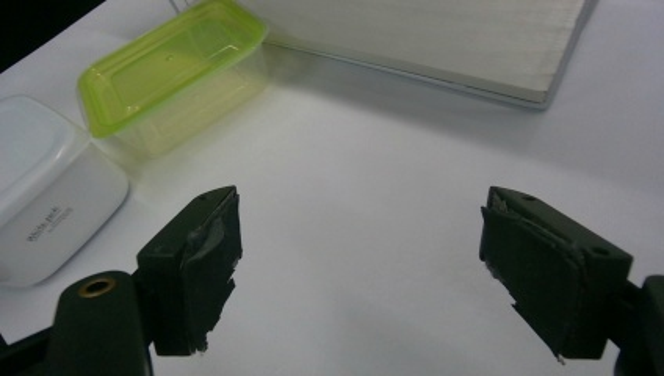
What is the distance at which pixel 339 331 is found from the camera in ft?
0.589

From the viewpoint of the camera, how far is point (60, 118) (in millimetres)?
232

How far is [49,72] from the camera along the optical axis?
412mm

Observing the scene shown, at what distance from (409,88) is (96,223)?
0.832ft

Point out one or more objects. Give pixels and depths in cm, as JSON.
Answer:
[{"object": "green container", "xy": [168, 74], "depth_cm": 26.7}]

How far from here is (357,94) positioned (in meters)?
0.273

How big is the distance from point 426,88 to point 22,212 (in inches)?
11.04

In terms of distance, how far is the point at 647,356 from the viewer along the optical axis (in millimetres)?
58

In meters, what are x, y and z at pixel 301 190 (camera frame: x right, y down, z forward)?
(-0.021, 0.002, 0.235)

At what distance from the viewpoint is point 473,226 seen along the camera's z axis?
19.5cm

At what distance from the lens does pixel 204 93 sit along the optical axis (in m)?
0.270

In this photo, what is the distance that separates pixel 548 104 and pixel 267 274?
0.701 ft

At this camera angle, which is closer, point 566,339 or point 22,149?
point 566,339

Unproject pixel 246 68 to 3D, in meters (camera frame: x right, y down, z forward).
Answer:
(-0.070, -0.099, 0.281)

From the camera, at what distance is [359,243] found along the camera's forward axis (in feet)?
0.670

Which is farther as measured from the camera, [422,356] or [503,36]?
[503,36]

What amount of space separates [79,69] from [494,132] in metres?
0.454

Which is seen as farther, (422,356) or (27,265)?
(27,265)
